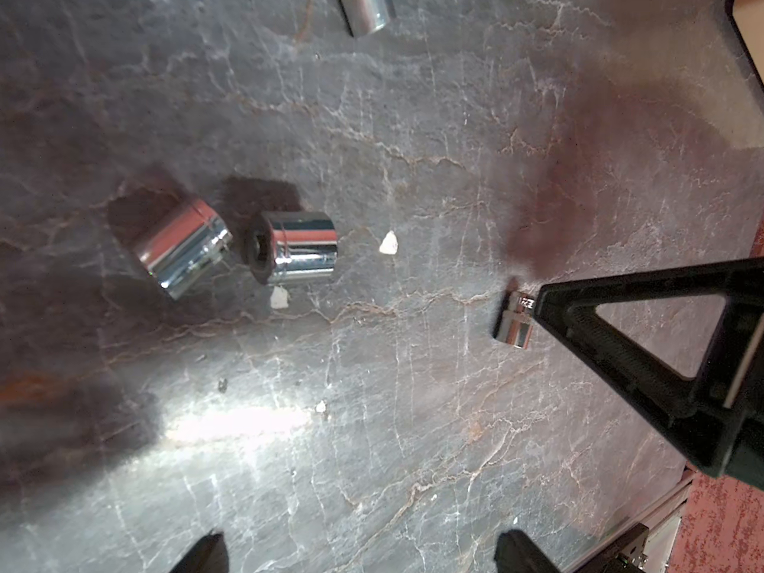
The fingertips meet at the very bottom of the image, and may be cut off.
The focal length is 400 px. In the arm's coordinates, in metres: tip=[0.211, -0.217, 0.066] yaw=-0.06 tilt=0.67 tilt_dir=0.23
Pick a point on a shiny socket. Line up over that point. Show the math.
Shiny socket: at (293, 241)
Where the gripper would land: (261, 442)
Error right in the picture ≈ 0.006 m
Error up in the picture ≈ 0.064 m
Picture right, in the arm's axes = (cos(yaw), sin(yaw)) = (cos(-0.06), sin(-0.06)) = (0.998, -0.060)
Picture up, in the arm's axes = (-sin(yaw), cos(yaw)) = (0.060, 0.998)
Move = error right × picture right + error up × picture up = 0.006 × (0.998, -0.060) + 0.064 × (0.060, 0.998) = (0.010, 0.064) m
New position = tip + move = (0.211, -0.217) + (0.010, 0.064) = (0.221, -0.153) m
Length of the move = √(0.010² + 0.064²) = 0.065 m
Lined up before moving (within 0.02 m)? 0.065 ≥ 0.02, so no
